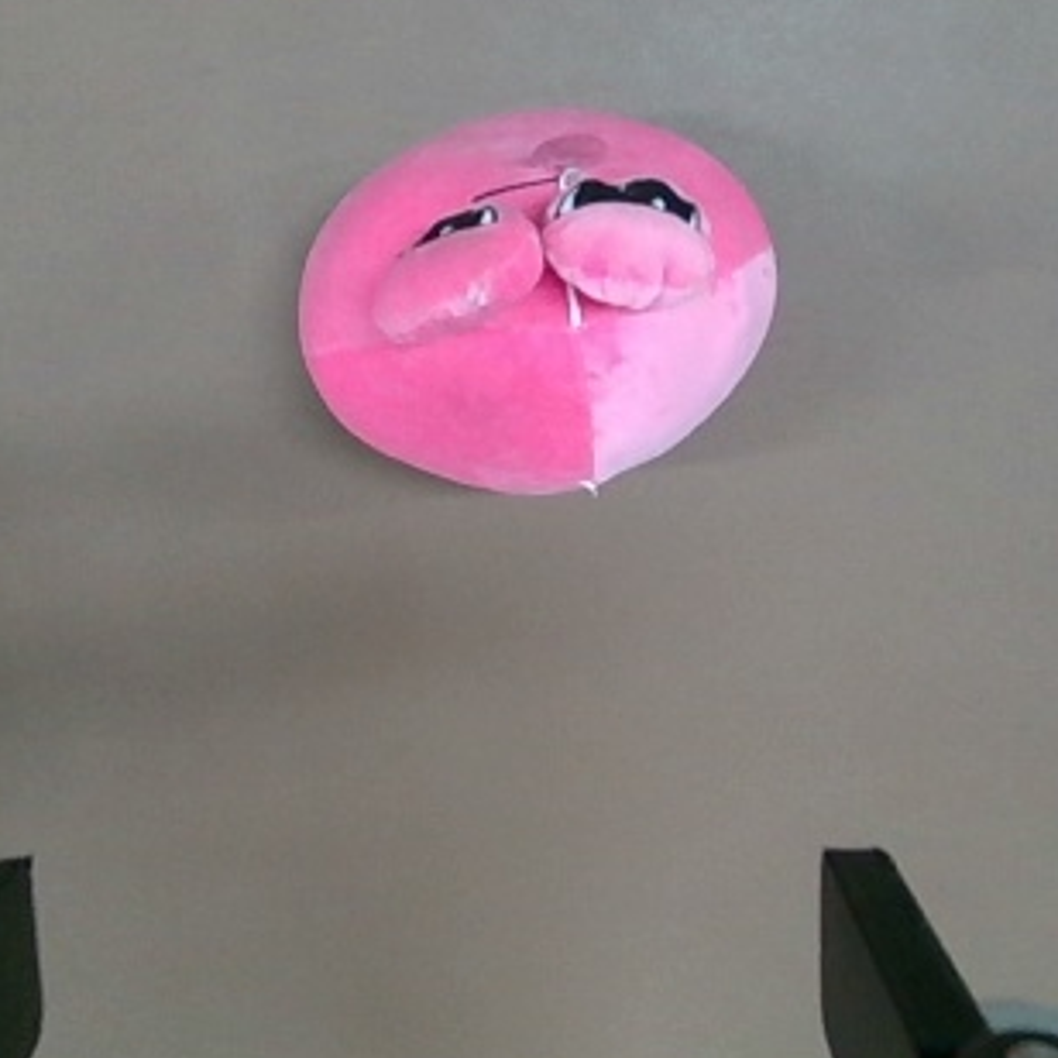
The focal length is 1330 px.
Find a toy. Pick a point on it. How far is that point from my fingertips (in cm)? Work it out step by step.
Where the fingertips would meet: at (432, 877), depth ≈ 16.4 cm
Toy: at (541, 338), depth ≈ 44.8 cm
Forward = object depth - fingertip depth = 44.8 - 16.4 = 28.4 cm
Right of the fingertips ≈ 1.8 cm
Down from the fingertips ≈ -7.8 cm
Total distance = sqrt(forward^2 + right^2 + down^2) = sqrt(28.4^2 + 1.8^2 + (-7.8)^2) = 29.5 cm
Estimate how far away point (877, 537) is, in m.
0.615
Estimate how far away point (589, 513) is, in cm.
61.6
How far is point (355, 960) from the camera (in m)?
0.649
